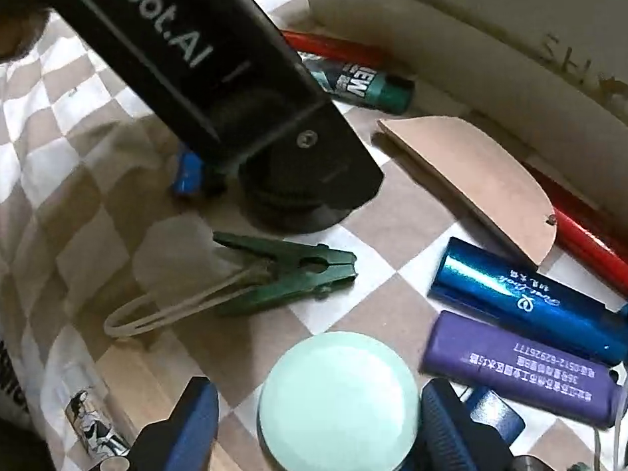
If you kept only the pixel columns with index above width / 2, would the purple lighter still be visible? yes
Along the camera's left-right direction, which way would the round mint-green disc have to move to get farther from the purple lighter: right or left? left
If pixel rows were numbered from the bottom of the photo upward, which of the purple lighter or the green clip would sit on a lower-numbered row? the purple lighter
